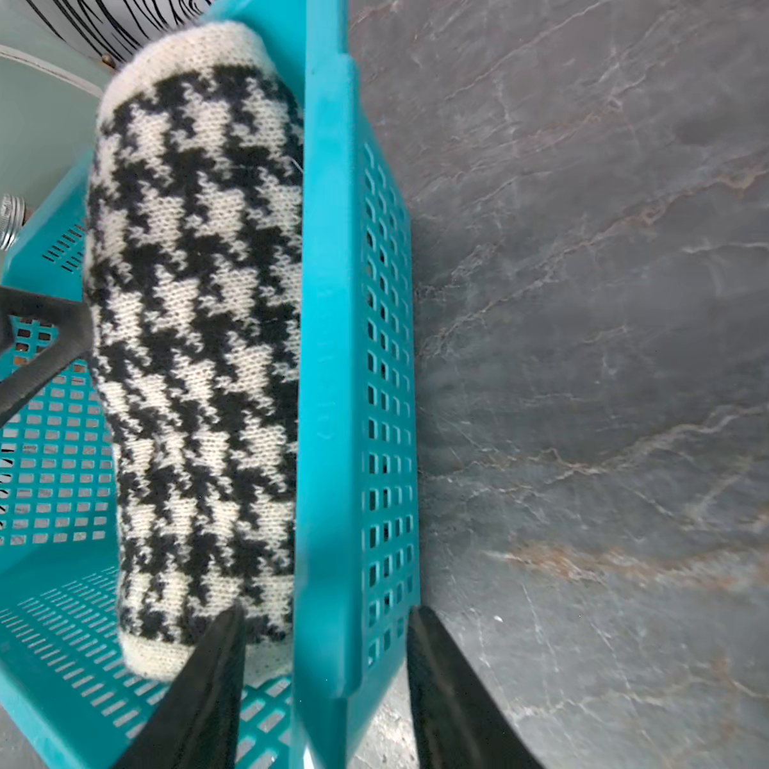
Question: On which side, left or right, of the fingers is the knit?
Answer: left

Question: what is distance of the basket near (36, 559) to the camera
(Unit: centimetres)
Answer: approx. 28.1 cm

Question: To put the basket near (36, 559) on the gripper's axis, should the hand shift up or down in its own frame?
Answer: down

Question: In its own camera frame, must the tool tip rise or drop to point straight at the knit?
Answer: up

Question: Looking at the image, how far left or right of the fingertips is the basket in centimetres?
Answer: 19.1 cm to the left

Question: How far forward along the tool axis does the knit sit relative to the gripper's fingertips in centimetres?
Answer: approx. 9.9 cm

